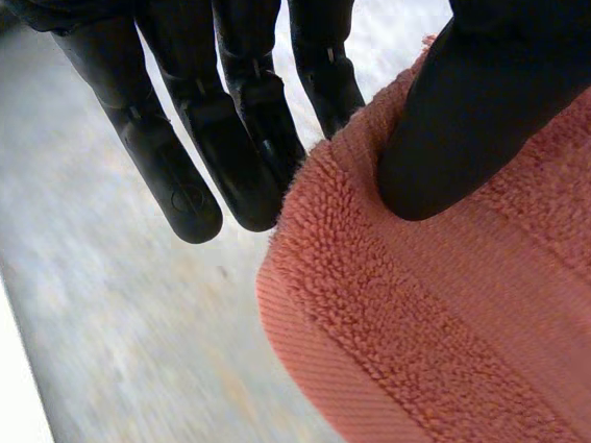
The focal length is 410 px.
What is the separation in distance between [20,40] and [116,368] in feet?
3.290

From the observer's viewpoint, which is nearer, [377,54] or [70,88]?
[377,54]

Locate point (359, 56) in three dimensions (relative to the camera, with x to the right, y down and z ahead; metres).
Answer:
(0.120, -0.310, 0.777)

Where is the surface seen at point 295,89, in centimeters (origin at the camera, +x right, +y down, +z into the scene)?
(0.1, -24.4, 76.2)

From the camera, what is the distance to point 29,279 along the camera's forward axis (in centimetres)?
66.4

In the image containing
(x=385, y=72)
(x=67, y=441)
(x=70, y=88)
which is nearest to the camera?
(x=67, y=441)

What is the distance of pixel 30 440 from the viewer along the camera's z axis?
0.514 meters

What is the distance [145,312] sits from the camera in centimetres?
58.5

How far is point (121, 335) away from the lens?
0.574 metres

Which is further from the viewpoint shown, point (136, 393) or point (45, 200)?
point (45, 200)

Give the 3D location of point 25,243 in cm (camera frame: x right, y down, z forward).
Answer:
(-46.3, 3.8, 70.8)

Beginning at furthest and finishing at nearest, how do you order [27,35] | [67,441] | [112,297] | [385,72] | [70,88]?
[27,35], [70,88], [385,72], [112,297], [67,441]

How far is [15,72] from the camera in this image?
3.355ft

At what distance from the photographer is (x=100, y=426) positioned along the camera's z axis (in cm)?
51.1

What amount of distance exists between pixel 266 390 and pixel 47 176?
603mm

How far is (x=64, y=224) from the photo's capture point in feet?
2.334

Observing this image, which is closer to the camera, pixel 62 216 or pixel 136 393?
pixel 136 393

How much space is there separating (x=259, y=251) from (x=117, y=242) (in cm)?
24.3

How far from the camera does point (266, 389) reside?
49.1cm

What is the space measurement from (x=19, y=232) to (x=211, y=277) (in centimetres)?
39.1

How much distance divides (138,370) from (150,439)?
9.0cm

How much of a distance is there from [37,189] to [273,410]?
0.617 metres

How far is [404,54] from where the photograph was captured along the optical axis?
0.751 m
